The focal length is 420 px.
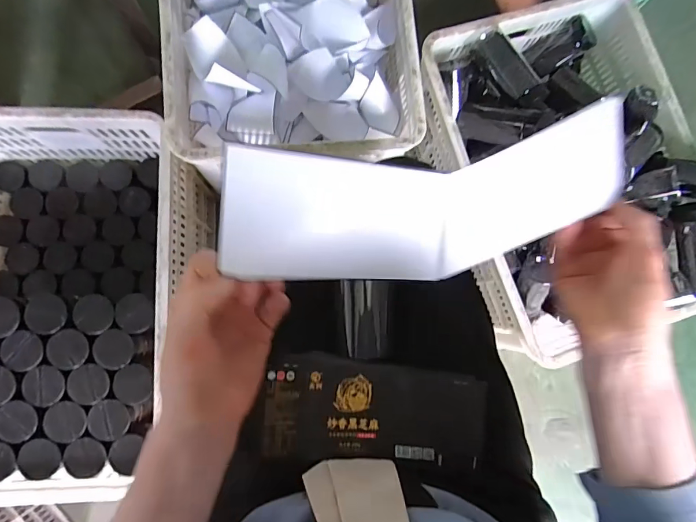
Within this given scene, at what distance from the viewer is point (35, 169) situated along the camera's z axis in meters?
0.83

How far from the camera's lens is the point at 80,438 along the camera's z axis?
2.148 ft

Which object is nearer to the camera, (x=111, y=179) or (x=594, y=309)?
(x=594, y=309)

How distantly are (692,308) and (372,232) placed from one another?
2.219 feet

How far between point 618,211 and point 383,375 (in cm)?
26.1

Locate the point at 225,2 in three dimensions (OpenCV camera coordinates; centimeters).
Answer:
(-21.6, -45.6, 74.2)

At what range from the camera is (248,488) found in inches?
15.80

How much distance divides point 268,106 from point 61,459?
25.73 inches

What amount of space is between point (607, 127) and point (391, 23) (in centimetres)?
58.3

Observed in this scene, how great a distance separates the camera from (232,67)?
74.5 centimetres

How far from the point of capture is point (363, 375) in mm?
429

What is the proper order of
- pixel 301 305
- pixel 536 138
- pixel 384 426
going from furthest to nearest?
pixel 301 305 > pixel 384 426 > pixel 536 138

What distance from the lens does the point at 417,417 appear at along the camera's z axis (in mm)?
425

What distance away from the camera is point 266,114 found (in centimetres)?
72.7

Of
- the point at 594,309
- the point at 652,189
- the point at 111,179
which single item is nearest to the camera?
the point at 594,309

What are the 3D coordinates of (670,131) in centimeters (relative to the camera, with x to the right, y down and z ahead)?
(58.6, -23.4, 76.4)

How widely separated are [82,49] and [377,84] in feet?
2.60

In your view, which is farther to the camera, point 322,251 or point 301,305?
point 301,305

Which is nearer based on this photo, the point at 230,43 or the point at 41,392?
the point at 41,392

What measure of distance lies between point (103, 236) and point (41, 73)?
508 millimetres

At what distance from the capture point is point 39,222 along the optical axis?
0.82m

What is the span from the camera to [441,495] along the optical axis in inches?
14.73

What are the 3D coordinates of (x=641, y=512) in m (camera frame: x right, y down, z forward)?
(0.224, 0.192, 0.321)
